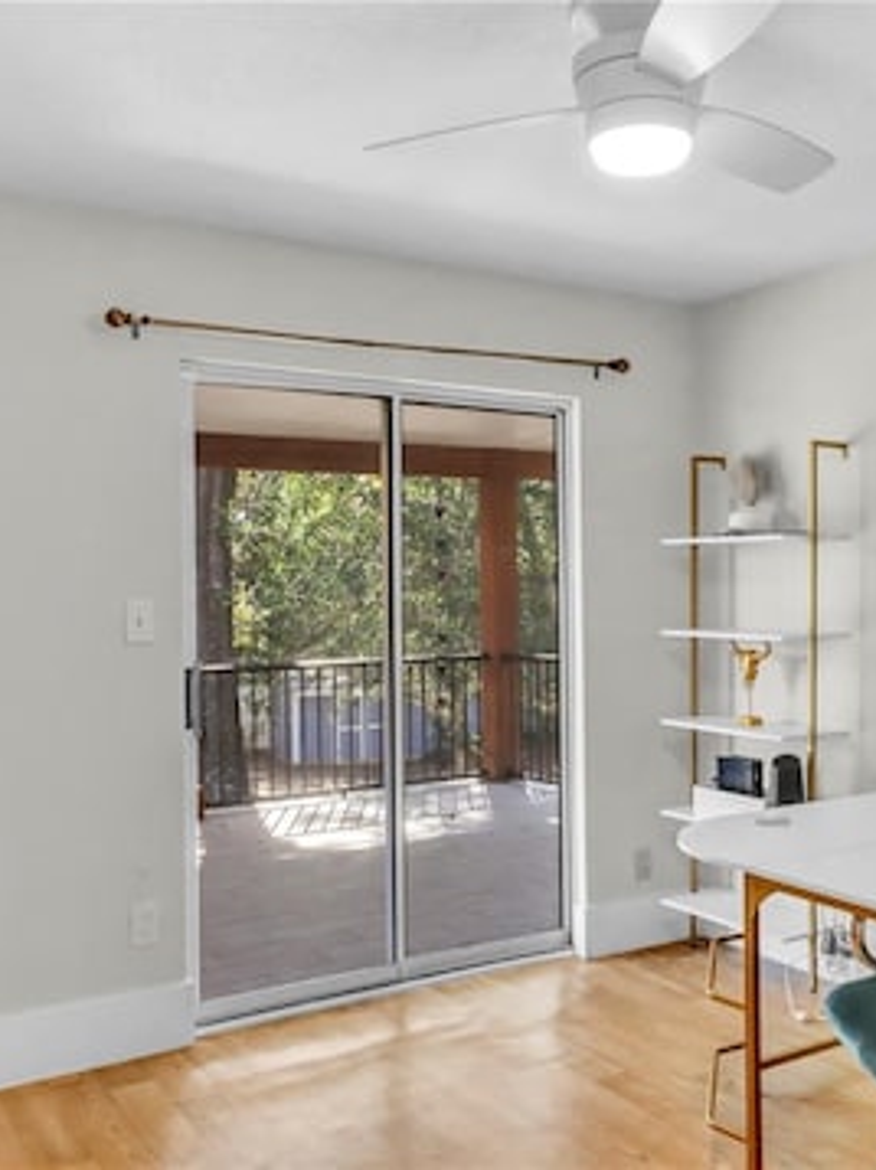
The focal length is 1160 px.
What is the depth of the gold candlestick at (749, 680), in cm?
407.8
